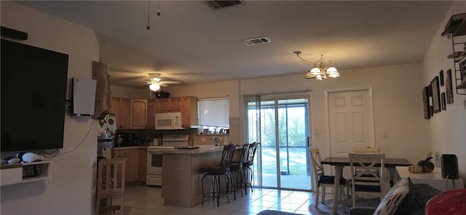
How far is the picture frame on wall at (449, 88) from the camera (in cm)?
302.0
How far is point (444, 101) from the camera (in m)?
3.38
